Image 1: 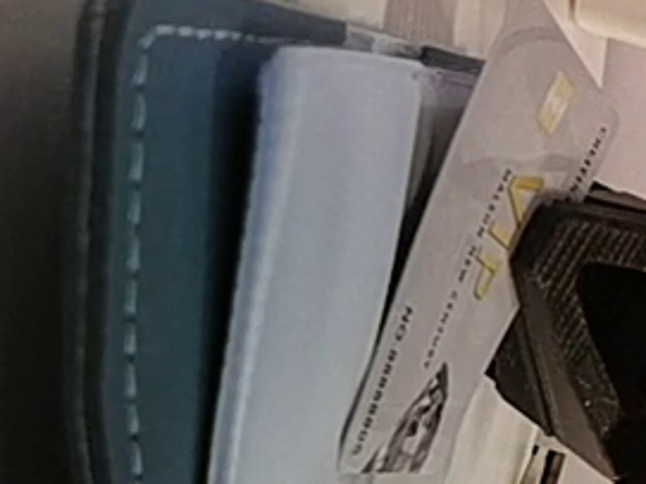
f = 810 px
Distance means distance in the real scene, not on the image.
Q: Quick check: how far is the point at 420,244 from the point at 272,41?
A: 2.4in
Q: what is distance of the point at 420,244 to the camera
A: 5.0in
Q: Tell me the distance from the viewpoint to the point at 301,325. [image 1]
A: 3.4in
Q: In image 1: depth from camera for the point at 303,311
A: 3.4in
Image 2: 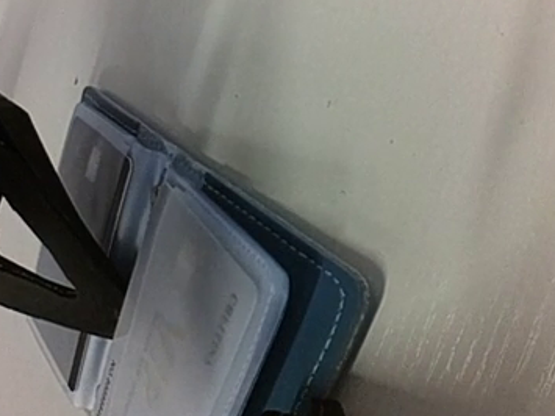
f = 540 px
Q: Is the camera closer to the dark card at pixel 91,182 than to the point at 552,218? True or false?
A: false
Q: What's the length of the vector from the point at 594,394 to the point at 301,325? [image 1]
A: 4.5in
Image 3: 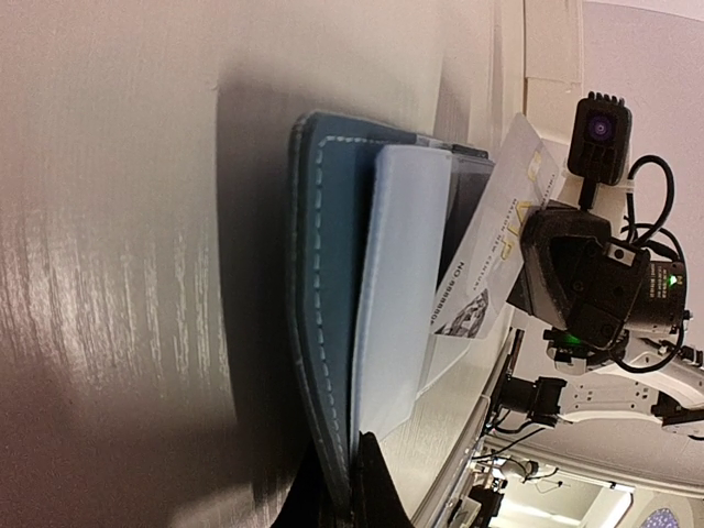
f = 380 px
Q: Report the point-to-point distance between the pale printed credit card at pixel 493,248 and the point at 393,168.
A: 3.2in
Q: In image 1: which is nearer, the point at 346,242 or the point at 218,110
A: the point at 218,110
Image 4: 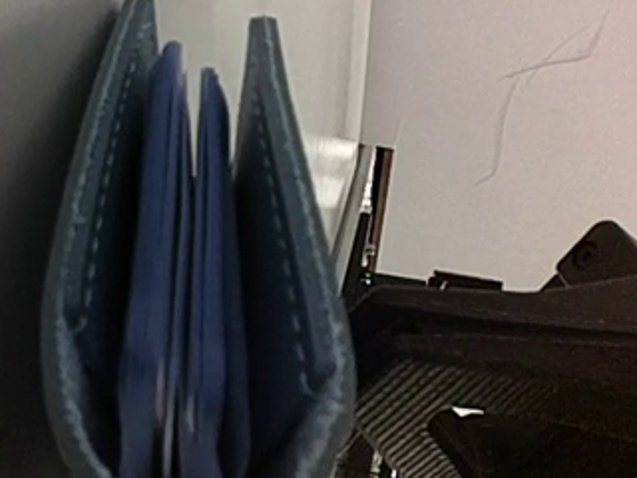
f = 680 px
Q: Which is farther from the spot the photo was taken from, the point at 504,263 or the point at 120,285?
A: the point at 504,263
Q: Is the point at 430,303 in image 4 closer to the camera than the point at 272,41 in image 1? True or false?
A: false
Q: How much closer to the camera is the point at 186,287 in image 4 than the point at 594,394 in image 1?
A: 4.6in
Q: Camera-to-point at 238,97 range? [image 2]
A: 5.3in
